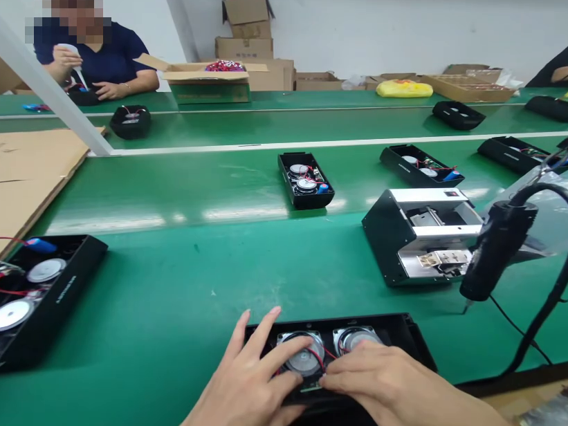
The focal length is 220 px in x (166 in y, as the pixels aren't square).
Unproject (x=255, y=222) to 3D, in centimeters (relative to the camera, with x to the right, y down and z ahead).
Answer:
(-6.3, 2.9, 48.7)

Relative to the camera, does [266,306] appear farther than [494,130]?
No

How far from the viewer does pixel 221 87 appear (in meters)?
0.995

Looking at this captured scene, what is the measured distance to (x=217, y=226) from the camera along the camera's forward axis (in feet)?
1.558

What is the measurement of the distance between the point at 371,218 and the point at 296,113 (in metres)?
0.918

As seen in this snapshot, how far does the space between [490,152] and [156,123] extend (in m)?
1.383

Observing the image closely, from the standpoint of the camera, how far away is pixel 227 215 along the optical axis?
0.507m

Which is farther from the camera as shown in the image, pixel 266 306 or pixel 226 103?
pixel 226 103

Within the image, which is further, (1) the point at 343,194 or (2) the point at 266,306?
(1) the point at 343,194

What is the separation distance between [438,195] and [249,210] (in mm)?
380

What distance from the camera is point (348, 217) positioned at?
512 millimetres

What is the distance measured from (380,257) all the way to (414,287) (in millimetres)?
86

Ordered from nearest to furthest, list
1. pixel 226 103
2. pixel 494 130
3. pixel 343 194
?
pixel 343 194 < pixel 226 103 < pixel 494 130

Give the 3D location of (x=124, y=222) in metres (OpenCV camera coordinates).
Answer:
(-0.353, 0.028, 0.486)

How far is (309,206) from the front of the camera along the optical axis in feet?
1.700

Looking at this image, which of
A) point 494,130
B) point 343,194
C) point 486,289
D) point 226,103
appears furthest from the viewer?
point 494,130

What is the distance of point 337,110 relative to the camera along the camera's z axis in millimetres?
1078

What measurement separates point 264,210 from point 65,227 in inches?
17.55

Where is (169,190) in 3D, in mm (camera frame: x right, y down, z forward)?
(-299, -78, 575)

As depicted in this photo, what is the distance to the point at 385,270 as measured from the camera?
0.383 meters

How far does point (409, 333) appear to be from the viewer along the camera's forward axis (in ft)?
0.895

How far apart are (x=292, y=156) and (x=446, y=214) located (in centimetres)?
40.0

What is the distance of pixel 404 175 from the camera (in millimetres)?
610
